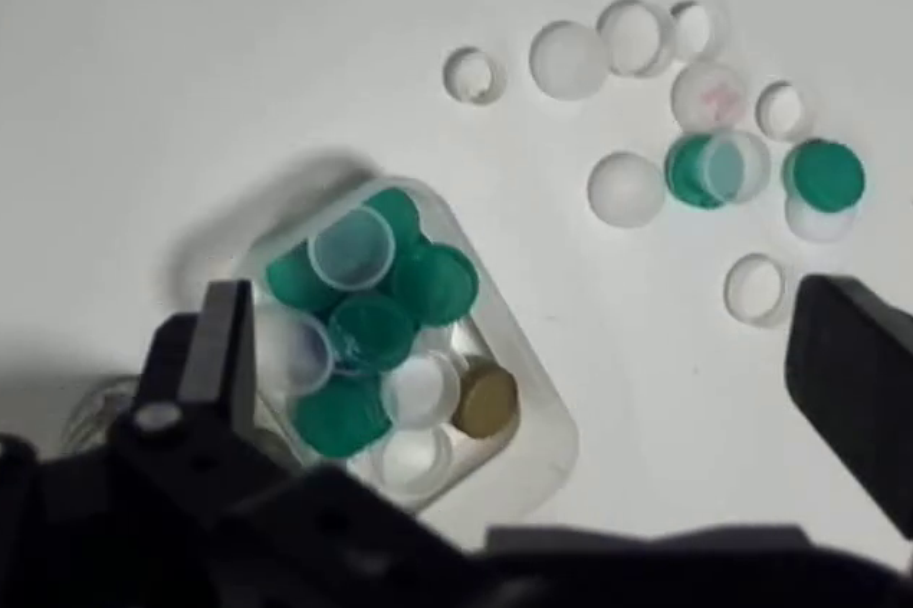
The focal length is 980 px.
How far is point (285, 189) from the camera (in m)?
0.474
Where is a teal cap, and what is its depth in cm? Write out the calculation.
Position in the image: (823, 170)
Edge pixels: (789, 156), (862, 193)
Size in the image = √((862 - 789)² + (193 - 156)²) = 82 px
True size ≈ 4.6 cm
Depth = focal length × true size / size in the image = 980 × 4.6 / 82 = 55.0 cm
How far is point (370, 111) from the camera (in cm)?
48.1
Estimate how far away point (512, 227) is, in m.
0.510
